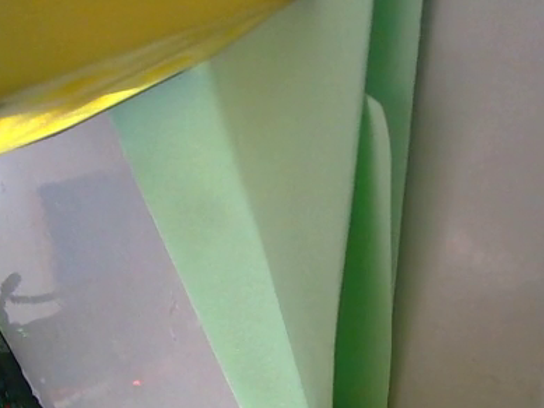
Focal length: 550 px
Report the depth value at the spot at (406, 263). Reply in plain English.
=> Roughly 6.9 cm from the viewpoint.
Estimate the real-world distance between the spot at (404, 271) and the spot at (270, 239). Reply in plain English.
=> approx 2.7 cm
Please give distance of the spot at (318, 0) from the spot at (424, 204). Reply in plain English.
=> ~2.7 cm
